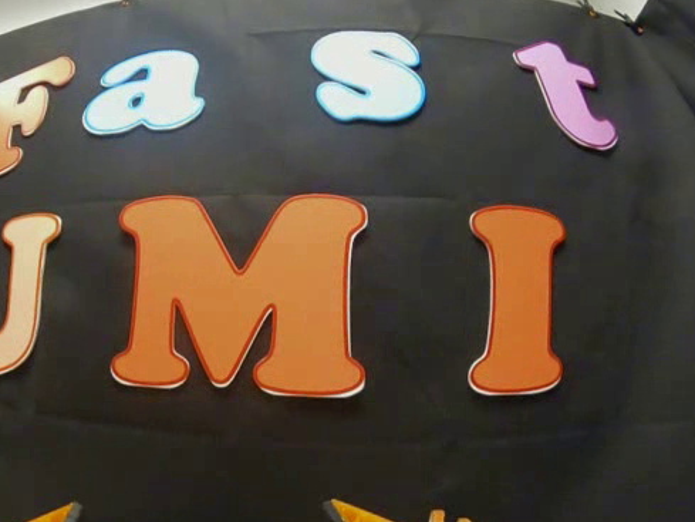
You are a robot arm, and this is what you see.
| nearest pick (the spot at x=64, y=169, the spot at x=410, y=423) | The spot at x=410, y=423. |
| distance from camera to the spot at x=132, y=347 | 0.526 metres. |
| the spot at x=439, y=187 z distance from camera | 0.641 metres. |
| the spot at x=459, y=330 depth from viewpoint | 0.577 metres. |
